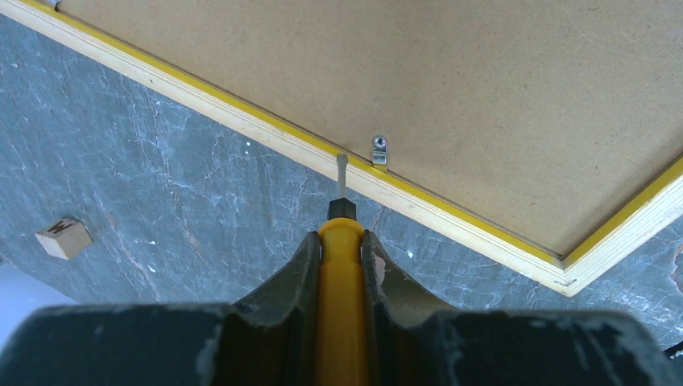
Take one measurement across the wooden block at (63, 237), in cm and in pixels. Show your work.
Physical size ≈ 3.9 cm
Edges: (55, 223), (73, 255)
Apparent size = √((73 − 55)² + (255 − 223)²) = 37 px
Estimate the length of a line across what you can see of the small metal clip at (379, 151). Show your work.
Physical size ≈ 1.9 cm
Edges: (379, 136), (379, 169)
Apparent size = 169 − 136 = 33 px
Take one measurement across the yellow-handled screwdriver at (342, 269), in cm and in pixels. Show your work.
Physical size ≈ 1.3 cm
Edges: (320, 269), (362, 269)
Apparent size = 362 − 320 = 42 px
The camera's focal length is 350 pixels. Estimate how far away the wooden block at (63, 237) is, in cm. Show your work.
Distance from the camera = focal length × physical size ÷ apparent size = 350 × 3.9 ÷ 37 = 36.9 cm
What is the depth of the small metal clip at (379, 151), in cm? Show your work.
Distance from the camera = focal length × physical size ÷ apparent size = 350 × 1.9 ÷ 33 = 20.2 cm
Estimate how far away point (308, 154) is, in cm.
20.4
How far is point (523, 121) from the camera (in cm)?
16.0
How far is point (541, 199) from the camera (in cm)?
17.7
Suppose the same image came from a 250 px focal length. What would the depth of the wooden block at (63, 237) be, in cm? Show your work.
Distance from the camera = focal length × physical size ÷ apparent size = 250 × 3.9 ÷ 37 = 26.4 cm
